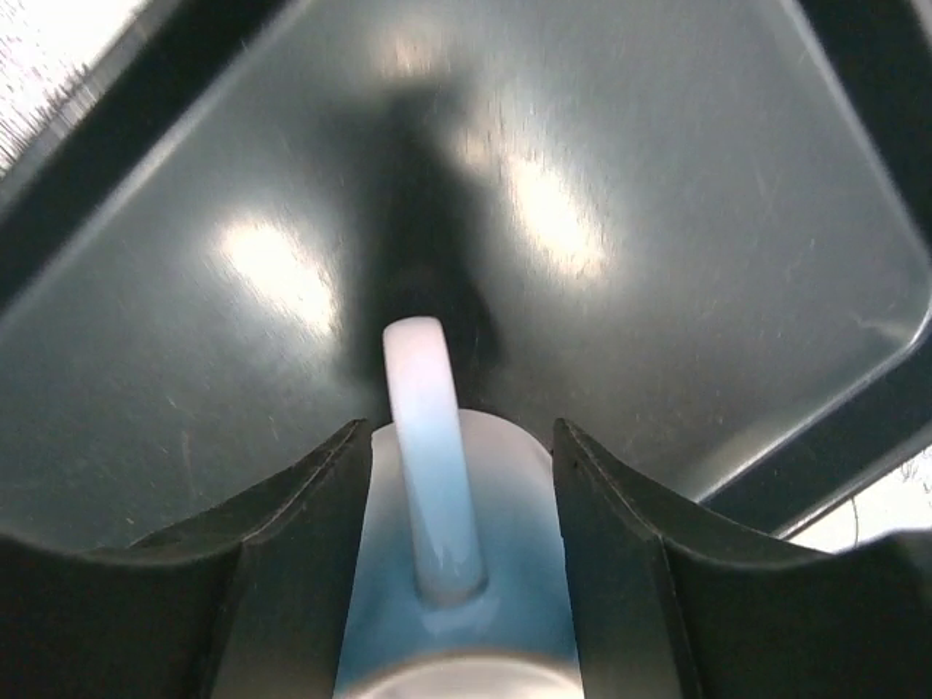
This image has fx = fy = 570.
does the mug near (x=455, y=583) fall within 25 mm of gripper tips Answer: Nope
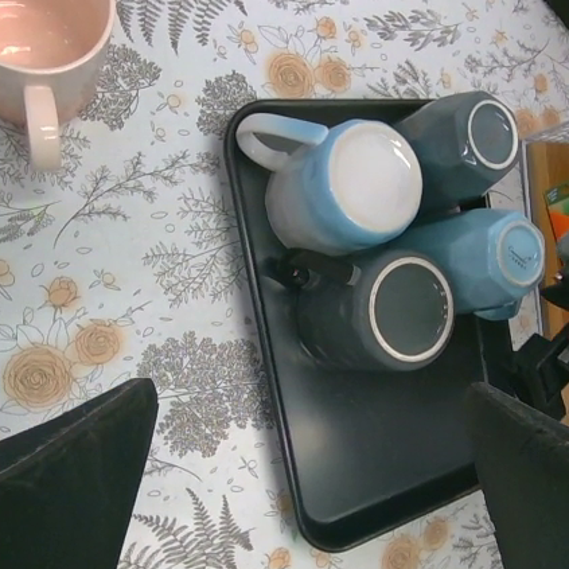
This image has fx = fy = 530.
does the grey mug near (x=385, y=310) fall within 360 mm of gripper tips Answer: Yep
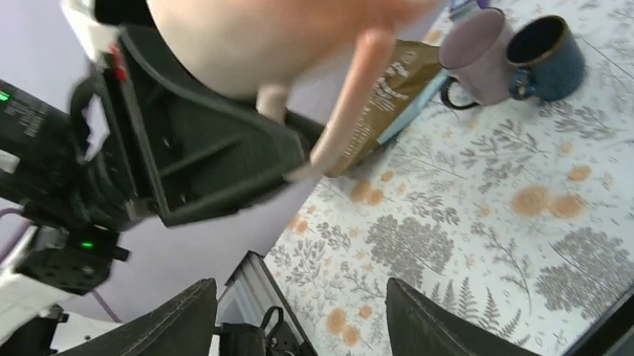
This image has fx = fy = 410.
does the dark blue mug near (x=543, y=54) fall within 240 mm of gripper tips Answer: Nope
